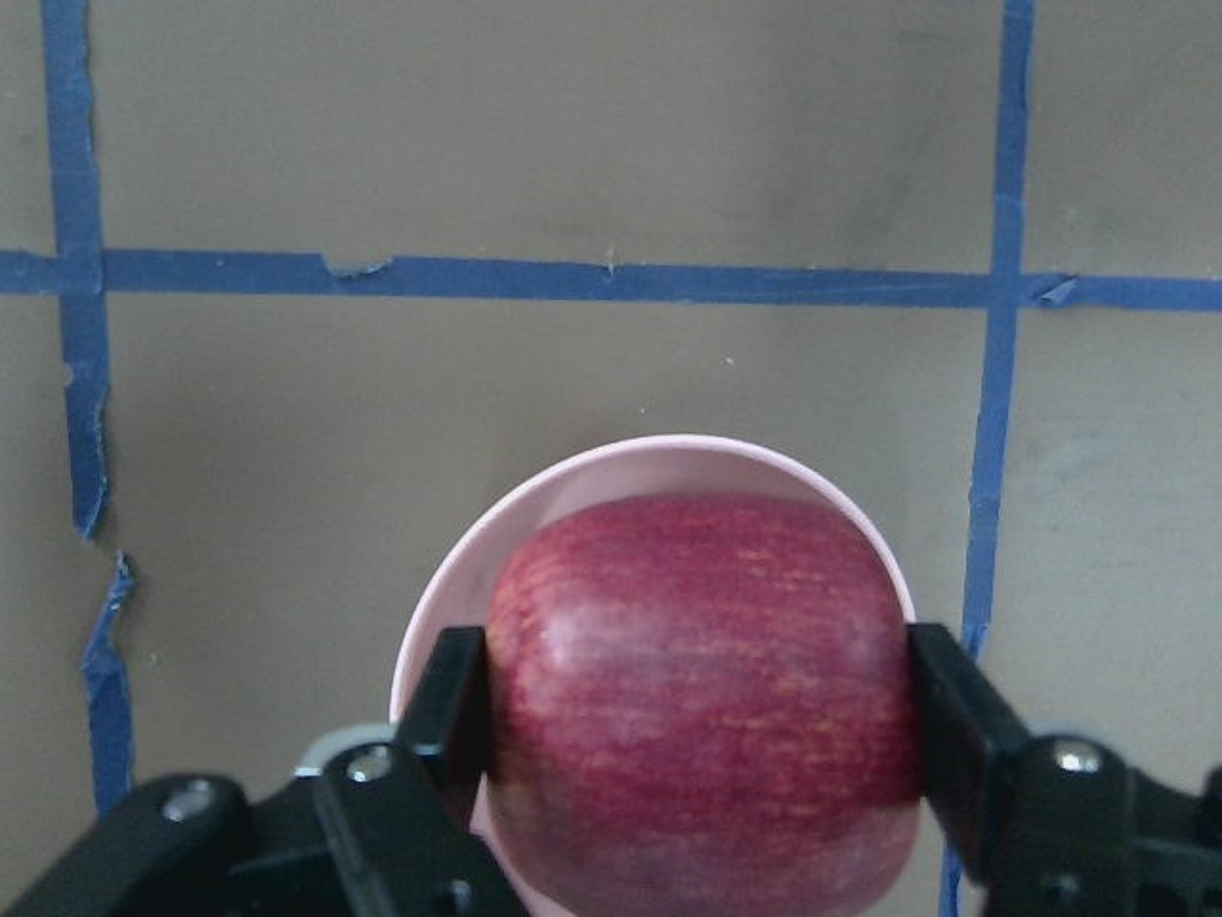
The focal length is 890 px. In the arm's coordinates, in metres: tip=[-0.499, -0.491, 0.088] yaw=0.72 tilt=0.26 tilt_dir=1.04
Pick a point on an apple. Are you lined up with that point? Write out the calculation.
Apple: pixel (701, 677)
Going straight down, the gripper lands at: (690, 671)
Gap right in the picture ≈ -0.006 m
Gap up in the picture ≈ 0.010 m
Picture right, in the arm's axes = (cos(yaw), sin(yaw)) = (cos(0.72), sin(0.72)) = (0.752, 0.659)
Picture up, in the arm's axes = (-sin(yaw), cos(yaw)) = (-0.659, 0.752)
Move = gap right * picture right + gap up * picture up = -0.006 * (0.752, 0.659) + 0.010 * (-0.659, 0.752) = (-0.011, 0.004) m
Goal = tip + move = (-0.499, -0.491) + (-0.011, 0.004) = (-0.510, -0.487) m
Length of the move = sqrt((-0.011)^2 + 0.004^2) = 0.012 m
Lined up (within 0.02 m)? 0.012 < 0.02, so yes
